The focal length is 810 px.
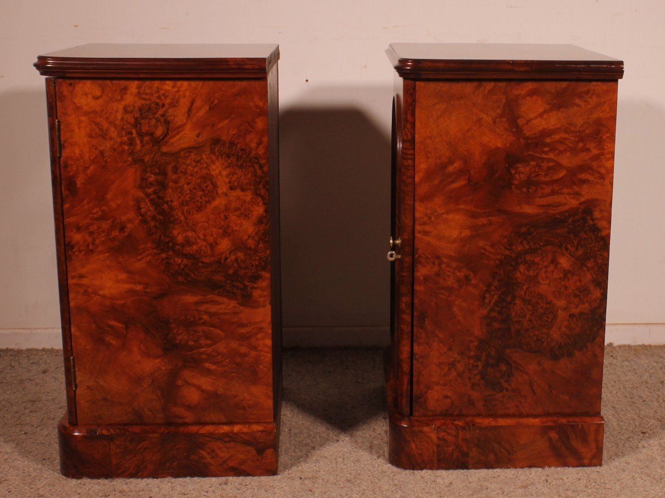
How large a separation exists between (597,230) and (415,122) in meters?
0.45

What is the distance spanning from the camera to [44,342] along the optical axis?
258 centimetres

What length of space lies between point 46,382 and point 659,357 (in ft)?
6.06

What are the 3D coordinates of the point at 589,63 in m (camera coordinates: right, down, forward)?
(0.51, -0.37, 1.60)

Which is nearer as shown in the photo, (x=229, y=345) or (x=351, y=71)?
(x=229, y=345)

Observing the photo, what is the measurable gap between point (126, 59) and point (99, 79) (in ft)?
0.22

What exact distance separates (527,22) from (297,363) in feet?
4.05

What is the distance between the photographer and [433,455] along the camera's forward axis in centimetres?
180

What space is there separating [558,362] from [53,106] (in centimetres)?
118

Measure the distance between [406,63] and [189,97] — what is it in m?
0.44

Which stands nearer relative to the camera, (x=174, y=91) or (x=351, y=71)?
(x=174, y=91)

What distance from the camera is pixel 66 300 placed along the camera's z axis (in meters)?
1.70

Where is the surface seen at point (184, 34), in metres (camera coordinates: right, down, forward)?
(-0.44, -0.63, 2.37)

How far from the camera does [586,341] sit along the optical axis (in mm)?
1745

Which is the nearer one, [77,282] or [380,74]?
[77,282]

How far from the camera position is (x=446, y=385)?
5.79 feet

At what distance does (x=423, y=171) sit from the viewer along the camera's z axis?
166 centimetres

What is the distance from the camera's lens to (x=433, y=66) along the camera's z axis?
1.59m

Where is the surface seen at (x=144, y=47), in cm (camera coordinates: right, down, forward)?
(-46, -49, 196)

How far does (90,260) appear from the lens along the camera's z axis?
5.50 ft

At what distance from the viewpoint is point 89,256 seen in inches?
65.9
